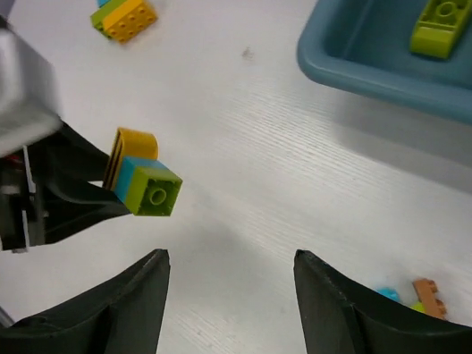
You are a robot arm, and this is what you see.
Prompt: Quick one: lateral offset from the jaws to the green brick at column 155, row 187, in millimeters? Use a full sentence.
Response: The side-to-side move that centers the gripper on the green brick at column 155, row 187 is 55mm left.

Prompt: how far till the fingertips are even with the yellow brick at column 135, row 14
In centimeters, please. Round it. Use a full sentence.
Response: The axial distance from the jaws to the yellow brick at column 135, row 14 is 39cm.

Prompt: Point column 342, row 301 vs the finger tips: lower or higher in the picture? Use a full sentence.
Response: In the picture, point column 342, row 301 appears lower than the finger tips.

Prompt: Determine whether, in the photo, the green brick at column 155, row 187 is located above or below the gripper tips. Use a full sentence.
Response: The green brick at column 155, row 187 appears above the gripper tips in the photo.

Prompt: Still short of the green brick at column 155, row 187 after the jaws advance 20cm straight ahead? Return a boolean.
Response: False

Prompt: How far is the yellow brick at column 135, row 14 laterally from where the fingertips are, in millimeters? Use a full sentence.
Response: In the left-right direction, the yellow brick at column 135, row 14 is displaced from the claw by 122mm left.

